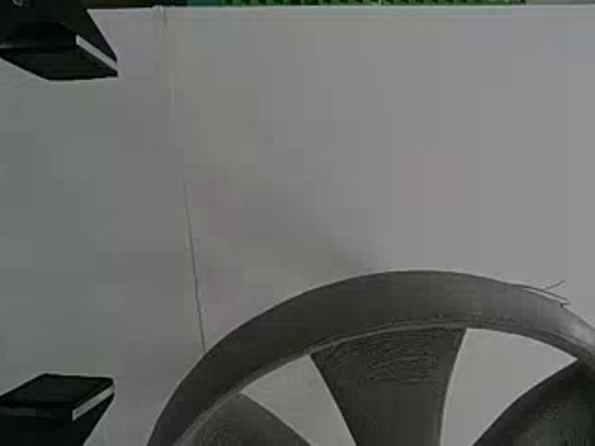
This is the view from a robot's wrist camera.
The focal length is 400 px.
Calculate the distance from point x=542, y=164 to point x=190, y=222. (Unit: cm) roughly 39.1 centimetres
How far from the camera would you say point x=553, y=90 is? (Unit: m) Somewhere near 0.428 metres.
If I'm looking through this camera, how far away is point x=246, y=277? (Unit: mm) Roughly 427 millimetres from the viewpoint.
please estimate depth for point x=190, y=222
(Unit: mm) It's about 410 millimetres away.
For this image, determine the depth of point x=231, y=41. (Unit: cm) 38.3 centimetres or so.
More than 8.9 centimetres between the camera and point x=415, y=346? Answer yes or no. Yes
